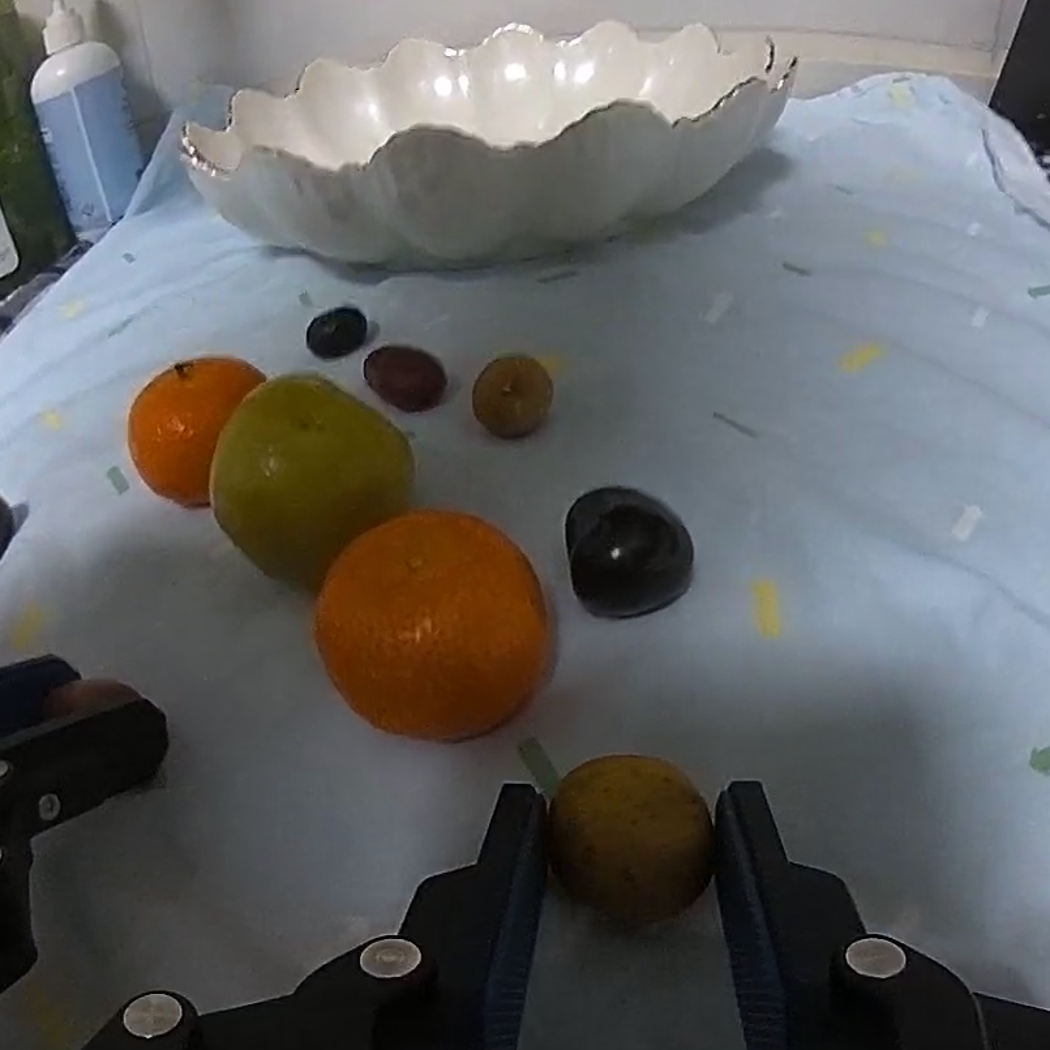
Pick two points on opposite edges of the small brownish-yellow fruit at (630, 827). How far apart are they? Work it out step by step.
Real size ≈ 2.6 cm
Opposite edges: (630, 755), (630, 925)
Apparent size = 925 - 755 = 170 px
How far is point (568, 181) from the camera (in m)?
0.245
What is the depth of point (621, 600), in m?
0.164
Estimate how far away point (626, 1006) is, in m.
0.113
